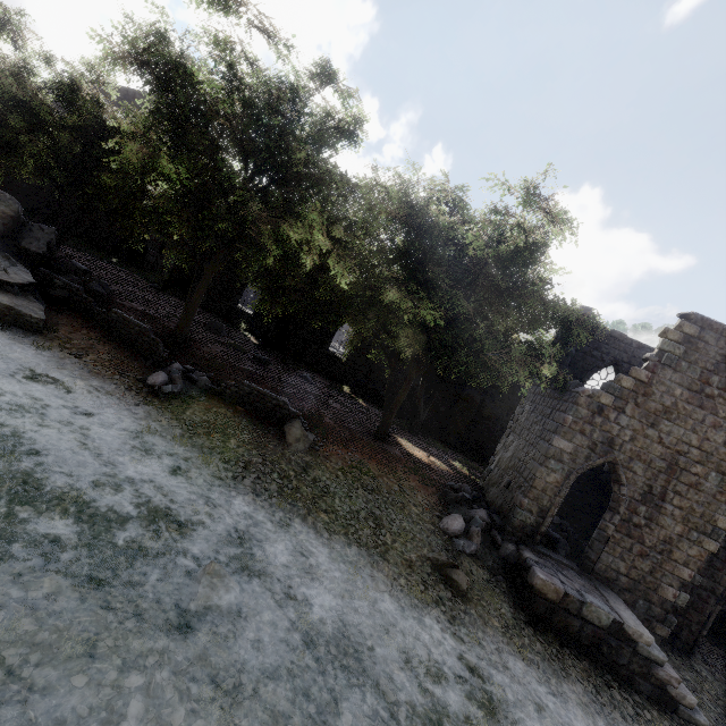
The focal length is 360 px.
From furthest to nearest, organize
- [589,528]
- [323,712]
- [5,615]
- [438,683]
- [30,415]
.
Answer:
1. [589,528]
2. [30,415]
3. [438,683]
4. [323,712]
5. [5,615]

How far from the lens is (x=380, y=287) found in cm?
1430

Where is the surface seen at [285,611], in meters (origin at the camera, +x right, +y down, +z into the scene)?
(-1.57, 5.04, 7.35)

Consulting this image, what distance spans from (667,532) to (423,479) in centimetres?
834

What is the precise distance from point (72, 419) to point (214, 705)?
753 cm

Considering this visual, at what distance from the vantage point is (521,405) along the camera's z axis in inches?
720

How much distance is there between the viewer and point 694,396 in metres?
12.3

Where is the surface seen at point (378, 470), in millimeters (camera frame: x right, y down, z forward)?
(586, 4100, 13883)

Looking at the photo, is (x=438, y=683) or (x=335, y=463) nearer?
(x=438, y=683)

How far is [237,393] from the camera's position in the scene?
13.3 meters

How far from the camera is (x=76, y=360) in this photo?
1136 centimetres

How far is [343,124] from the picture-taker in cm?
1394

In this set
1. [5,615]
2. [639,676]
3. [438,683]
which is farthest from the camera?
[639,676]

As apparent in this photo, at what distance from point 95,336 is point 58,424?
5.18 metres

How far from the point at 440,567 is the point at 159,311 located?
17.1 meters

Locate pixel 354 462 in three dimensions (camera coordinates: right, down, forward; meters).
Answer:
(-0.32, 3.71, 13.58)

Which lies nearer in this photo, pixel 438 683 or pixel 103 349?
pixel 438 683

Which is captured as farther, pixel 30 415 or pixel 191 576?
pixel 30 415

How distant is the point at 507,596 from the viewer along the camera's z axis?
11.2 m

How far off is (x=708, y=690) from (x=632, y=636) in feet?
15.8

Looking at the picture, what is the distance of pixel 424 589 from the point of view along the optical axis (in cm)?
975

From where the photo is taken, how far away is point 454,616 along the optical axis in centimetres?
941

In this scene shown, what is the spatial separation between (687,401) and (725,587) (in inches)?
279
